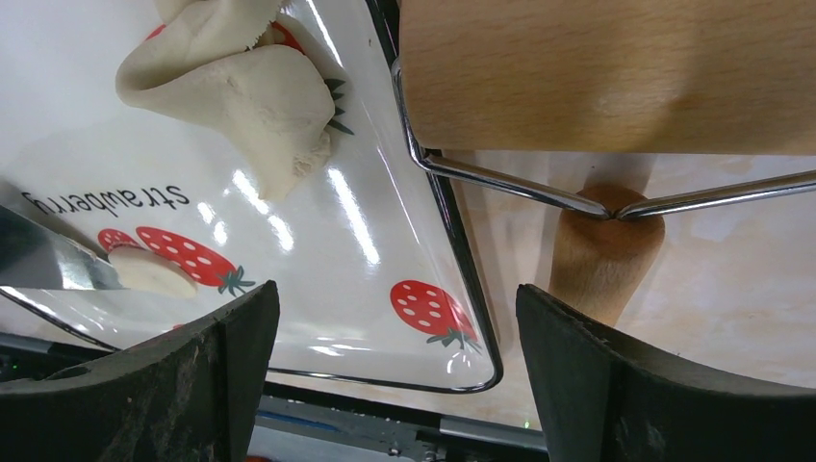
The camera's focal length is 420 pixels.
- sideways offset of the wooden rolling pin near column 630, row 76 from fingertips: Right: 4 cm.
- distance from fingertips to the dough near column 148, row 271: 17 cm.
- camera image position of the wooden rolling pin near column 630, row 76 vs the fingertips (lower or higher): Higher.
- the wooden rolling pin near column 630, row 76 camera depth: 7 cm.
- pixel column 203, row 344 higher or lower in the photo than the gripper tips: Lower.
